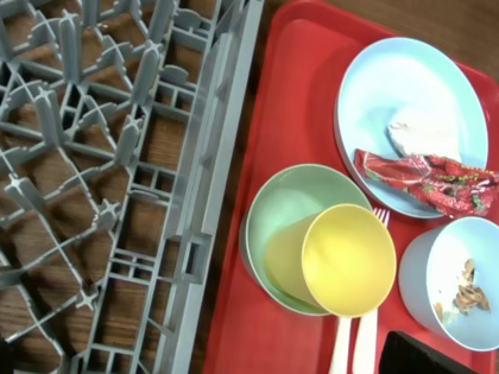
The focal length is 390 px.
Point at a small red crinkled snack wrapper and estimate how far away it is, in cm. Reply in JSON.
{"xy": [455, 188], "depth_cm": 36.3}
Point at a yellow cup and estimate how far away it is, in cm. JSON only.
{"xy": [329, 254], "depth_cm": 32.1}
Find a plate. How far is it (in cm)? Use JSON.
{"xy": [403, 75], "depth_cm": 40.5}
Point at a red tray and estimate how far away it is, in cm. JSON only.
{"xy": [271, 343], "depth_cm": 33.3}
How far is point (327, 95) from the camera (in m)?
0.380
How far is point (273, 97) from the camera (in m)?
0.362
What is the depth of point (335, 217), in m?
0.286
